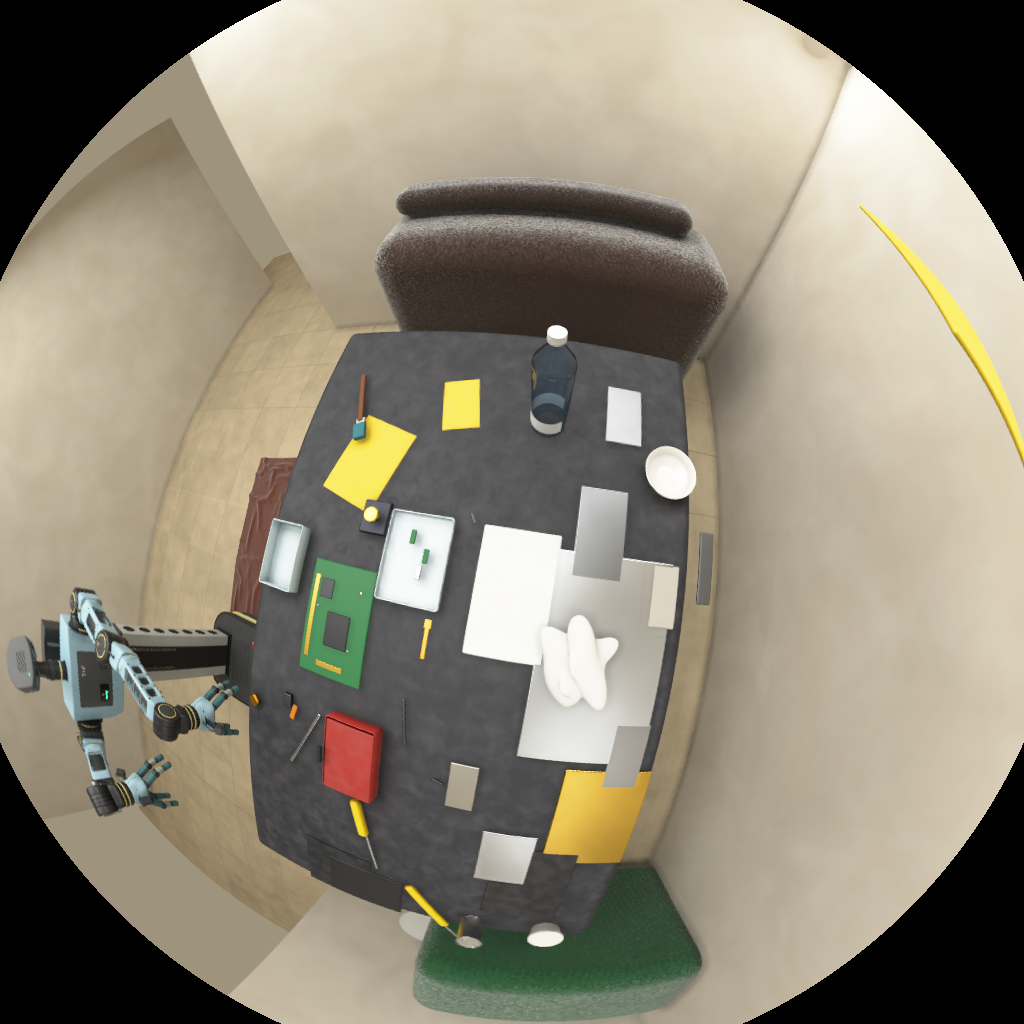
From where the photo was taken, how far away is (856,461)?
612mm

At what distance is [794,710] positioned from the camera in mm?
671

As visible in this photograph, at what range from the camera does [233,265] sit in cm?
173.4

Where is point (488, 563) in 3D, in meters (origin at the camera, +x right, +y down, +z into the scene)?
(-0.053, 0.116, 0.756)

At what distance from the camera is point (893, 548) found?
45.0 centimetres

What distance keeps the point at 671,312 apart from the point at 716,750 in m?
1.722

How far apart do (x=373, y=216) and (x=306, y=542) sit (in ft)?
5.262

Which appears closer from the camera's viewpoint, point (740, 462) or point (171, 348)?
point (740, 462)

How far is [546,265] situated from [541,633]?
3.496ft

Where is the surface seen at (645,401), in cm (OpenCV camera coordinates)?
(37.4, -31.0, 86.5)

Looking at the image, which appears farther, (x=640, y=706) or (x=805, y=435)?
(x=805, y=435)

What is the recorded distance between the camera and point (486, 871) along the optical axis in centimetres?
52.5

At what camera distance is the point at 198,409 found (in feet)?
6.322

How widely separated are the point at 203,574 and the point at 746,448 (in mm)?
3190

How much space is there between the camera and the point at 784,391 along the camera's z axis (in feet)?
3.221

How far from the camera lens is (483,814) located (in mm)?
591

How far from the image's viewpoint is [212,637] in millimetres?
1071

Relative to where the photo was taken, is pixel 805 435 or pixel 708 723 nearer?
pixel 805 435

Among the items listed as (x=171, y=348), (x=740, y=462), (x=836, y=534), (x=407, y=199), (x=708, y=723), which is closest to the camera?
(x=836, y=534)

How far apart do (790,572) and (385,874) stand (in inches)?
63.87

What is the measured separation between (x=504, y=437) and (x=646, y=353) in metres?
0.765

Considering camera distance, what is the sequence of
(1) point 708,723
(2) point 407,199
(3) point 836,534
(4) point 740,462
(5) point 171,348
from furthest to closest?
(5) point 171,348, (4) point 740,462, (1) point 708,723, (2) point 407,199, (3) point 836,534

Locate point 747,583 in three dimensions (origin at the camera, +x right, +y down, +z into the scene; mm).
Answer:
(984, 299, 1157)
